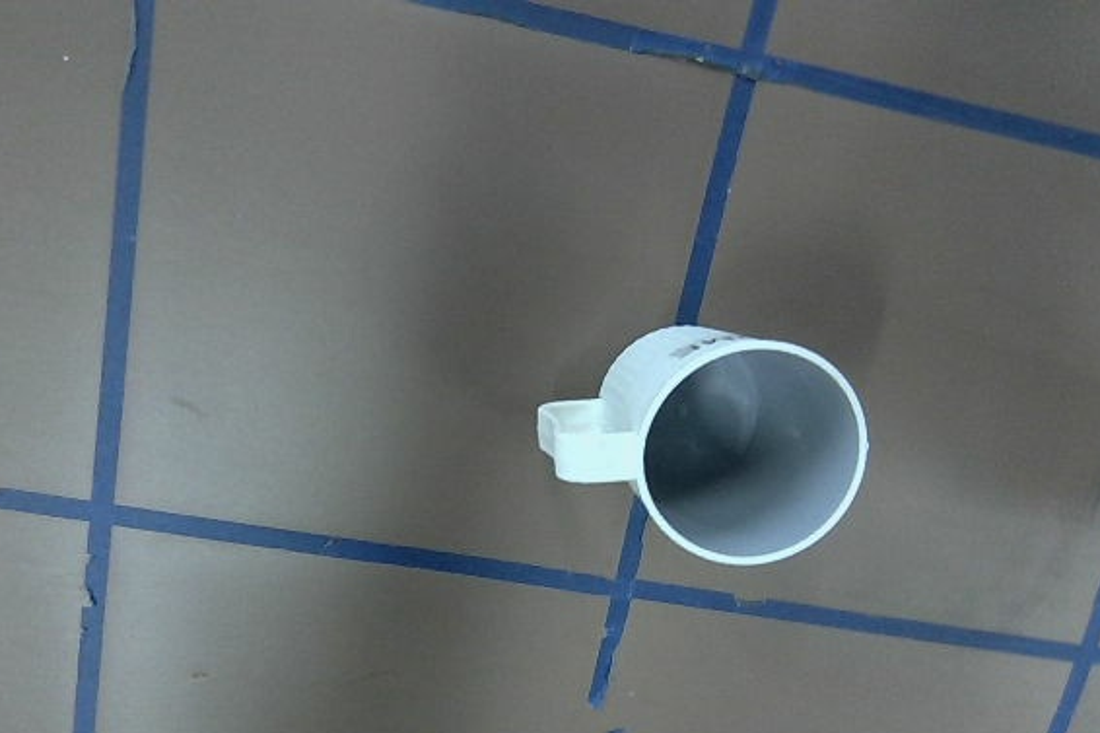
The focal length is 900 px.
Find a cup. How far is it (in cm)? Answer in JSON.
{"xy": [737, 436], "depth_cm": 41.7}
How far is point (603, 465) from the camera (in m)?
0.327
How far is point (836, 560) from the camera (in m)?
0.437
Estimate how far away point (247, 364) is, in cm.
39.3
